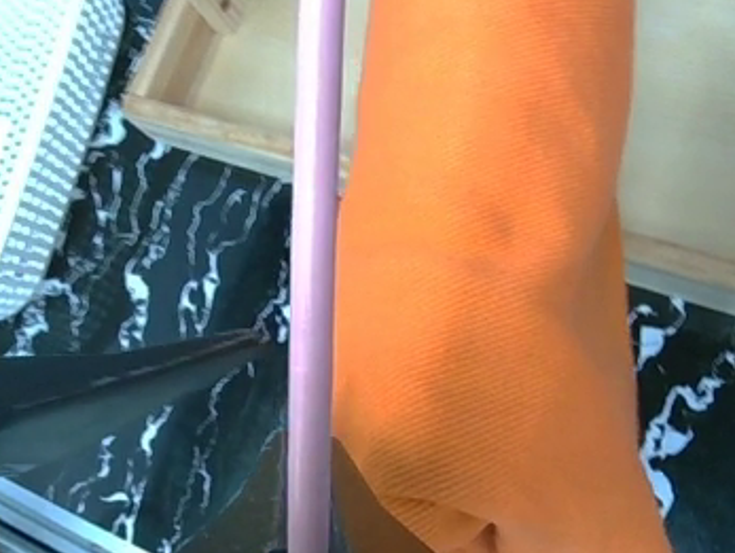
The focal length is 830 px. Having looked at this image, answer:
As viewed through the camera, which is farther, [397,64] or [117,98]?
[117,98]

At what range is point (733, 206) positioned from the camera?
51.9 cm

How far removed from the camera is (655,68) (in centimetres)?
55.6

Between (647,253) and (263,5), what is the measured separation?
0.35 meters

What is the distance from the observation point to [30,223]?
604 millimetres

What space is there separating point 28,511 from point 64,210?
0.771 ft

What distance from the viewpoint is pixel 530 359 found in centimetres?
17.3

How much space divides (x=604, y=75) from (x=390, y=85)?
5.2 centimetres

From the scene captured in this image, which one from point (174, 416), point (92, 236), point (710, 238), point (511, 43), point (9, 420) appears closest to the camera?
point (9, 420)

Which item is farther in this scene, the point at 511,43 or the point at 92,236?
the point at 92,236

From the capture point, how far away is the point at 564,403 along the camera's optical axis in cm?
17.7

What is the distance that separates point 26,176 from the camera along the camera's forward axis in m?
0.57

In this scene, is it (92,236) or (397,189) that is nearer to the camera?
(397,189)

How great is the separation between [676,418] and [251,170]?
34.1 centimetres

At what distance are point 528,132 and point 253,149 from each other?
1.335 feet

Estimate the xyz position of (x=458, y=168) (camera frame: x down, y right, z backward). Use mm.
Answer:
(-23, 19, -181)

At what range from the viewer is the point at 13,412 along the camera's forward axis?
165 millimetres

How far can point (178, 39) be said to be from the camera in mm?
622

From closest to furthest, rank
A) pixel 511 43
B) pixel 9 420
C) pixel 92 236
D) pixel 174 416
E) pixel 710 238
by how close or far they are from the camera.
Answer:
pixel 9 420 < pixel 511 43 < pixel 710 238 < pixel 174 416 < pixel 92 236

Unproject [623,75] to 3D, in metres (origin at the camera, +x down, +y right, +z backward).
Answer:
(-0.049, 0.062, -0.211)

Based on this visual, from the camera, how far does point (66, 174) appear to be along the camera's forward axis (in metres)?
0.64

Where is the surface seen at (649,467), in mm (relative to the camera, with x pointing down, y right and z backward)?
(114, 167, -496)

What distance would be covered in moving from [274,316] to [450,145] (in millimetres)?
418
